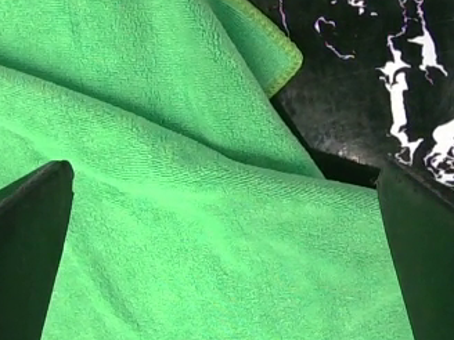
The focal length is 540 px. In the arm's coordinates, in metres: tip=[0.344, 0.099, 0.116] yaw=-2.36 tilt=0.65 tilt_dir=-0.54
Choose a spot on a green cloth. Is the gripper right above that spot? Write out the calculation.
Green cloth: pixel (226, 274)
Going straight down, the gripper lands at: (265, 96)
Offset right in the image ≈ -0.022 m
Offset up in the image ≈ -0.100 m
Image right, in the arm's axes = (cos(yaw), sin(yaw)) = (cos(-2.36), sin(-2.36)) = (-0.710, -0.704)
Image up, in the arm's axes = (-sin(yaw), cos(yaw)) = (0.704, -0.710)
Move = offset right × image right + offset up × image up = -0.022 × (-0.710, -0.704) + (-0.100) × (0.704, -0.710) = (-0.055, 0.086) m
New position = tip + move = (0.344, 0.099) + (-0.055, 0.086) = (0.289, 0.185) m
Distance to move = √((-0.055)² + 0.086²) = 0.102 m
Lined up (within 0.02 m)? 0.102 ≥ 0.02, so no
